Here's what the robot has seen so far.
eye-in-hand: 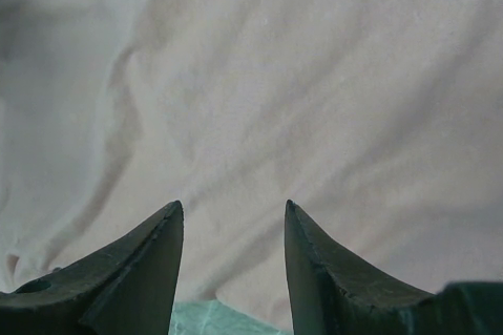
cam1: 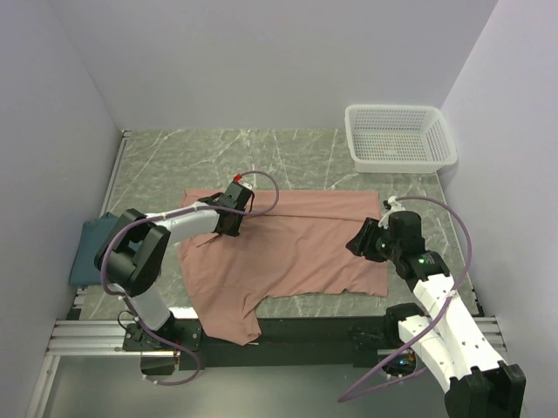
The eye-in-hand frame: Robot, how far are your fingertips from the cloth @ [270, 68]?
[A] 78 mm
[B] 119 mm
B
